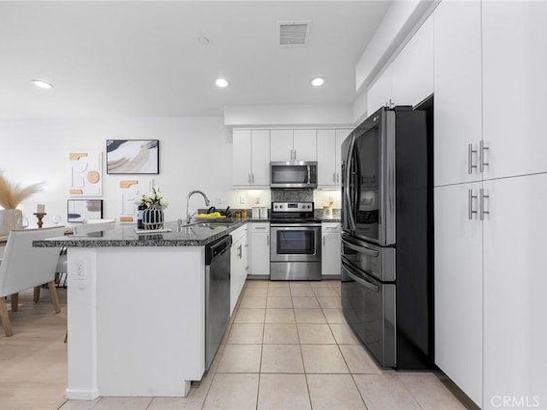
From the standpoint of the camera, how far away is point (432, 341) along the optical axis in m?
1.80

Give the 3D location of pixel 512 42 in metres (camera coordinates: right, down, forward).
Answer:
(1.00, -0.68, 1.16)

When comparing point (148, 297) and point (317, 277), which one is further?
point (317, 277)

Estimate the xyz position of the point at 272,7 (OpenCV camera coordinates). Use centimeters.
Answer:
(-1, -156, 217)

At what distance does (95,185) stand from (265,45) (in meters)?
3.91

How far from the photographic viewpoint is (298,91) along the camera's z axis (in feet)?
12.5

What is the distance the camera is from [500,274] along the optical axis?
4.09 ft

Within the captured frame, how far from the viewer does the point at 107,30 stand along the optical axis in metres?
2.42

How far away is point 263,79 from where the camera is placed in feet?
11.2

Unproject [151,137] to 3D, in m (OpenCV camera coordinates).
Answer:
(-2.15, -1.20, 4.86)

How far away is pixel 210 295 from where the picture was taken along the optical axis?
1.71 metres

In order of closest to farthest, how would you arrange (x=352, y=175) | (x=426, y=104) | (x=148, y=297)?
(x=148, y=297) → (x=426, y=104) → (x=352, y=175)

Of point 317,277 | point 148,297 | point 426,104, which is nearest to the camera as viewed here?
point 148,297

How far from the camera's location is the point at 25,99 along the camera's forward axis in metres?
4.01

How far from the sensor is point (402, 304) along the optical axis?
1791 millimetres

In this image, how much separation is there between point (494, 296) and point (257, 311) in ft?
7.02

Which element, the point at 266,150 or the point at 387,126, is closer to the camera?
the point at 387,126

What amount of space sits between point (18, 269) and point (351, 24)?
3.64 meters

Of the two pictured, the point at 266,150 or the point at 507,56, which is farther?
the point at 266,150

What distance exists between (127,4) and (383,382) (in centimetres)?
324

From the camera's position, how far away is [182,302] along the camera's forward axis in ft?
5.14

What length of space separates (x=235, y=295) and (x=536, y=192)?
2.40 m

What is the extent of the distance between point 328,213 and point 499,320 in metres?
3.48
